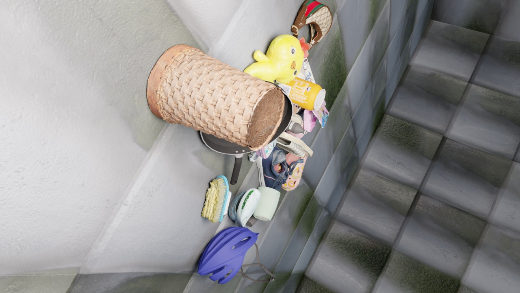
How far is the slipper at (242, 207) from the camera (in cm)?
119.9
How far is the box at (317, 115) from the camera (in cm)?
136.0
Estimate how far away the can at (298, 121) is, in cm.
131.3
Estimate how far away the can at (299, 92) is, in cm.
110.8
